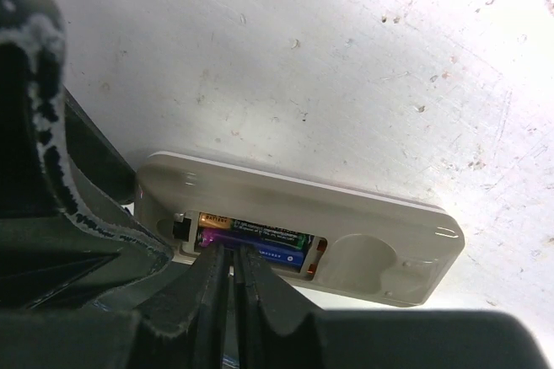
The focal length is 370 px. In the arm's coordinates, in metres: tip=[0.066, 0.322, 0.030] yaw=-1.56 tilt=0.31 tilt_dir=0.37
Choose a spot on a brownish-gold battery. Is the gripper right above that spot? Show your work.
Brownish-gold battery: at (212, 221)
Where the gripper would land: (230, 246)
Gap right in the picture: about -0.007 m
Gap up in the picture: about 0.013 m
Picture right, in the arm's axes = (cos(yaw), sin(yaw)) = (cos(-1.56), sin(-1.56)) = (0.011, -1.000)
Picture up, in the arm's axes = (-sin(yaw), cos(yaw)) = (1.000, 0.011)
Move = gap right * picture right + gap up * picture up = -0.007 * (0.011, -1.000) + 0.013 * (1.000, 0.011) = (0.013, 0.007) m
Target = tip + move = (0.066, 0.322) + (0.013, 0.007) = (0.079, 0.329) m
Length of the move = sqrt(0.013^2 + 0.007^2) = 0.015 m
Lined up (within 0.02 m)? 0.015 < 0.02, so yes
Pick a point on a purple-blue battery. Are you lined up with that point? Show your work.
Purple-blue battery: at (281, 256)
Where the gripper would land: (230, 246)
Gap right in the picture: about 0.021 m
Gap up in the picture: about -0.002 m
Picture right, in the arm's axes = (cos(yaw), sin(yaw)) = (cos(-1.56), sin(-1.56)) = (0.011, -1.000)
Picture up, in the arm's axes = (-sin(yaw), cos(yaw)) = (1.000, 0.011)
Move = gap right * picture right + gap up * picture up = 0.021 * (0.011, -1.000) + (-0.002) * (1.000, 0.011) = (-0.002, -0.021) m
Target = tip + move = (0.066, 0.322) + (-0.002, -0.021) = (0.064, 0.301) m
Length of the move = sqrt((-0.002)^2 + (-0.021)^2) = 0.021 m
Lined up (within 0.02 m)? 0.021 >= 0.02, so no
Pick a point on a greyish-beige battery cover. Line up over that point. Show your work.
Greyish-beige battery cover: at (385, 248)
Where the gripper would land: (230, 246)
Gap right in the picture: about 0.061 m
Gap up in the picture: about 0.004 m
Picture right, in the arm's axes = (cos(yaw), sin(yaw)) = (cos(-1.56), sin(-1.56)) = (0.011, -1.000)
Picture up, in the arm's axes = (-sin(yaw), cos(yaw)) = (1.000, 0.011)
Move = gap right * picture right + gap up * picture up = 0.061 * (0.011, -1.000) + 0.004 * (1.000, 0.011) = (0.005, -0.061) m
Target = tip + move = (0.066, 0.322) + (0.005, -0.061) = (0.071, 0.261) m
Length of the move = sqrt(0.005^2 + (-0.061)^2) = 0.061 m
Lined up before moving (within 0.02 m)? 0.061 >= 0.02, so no
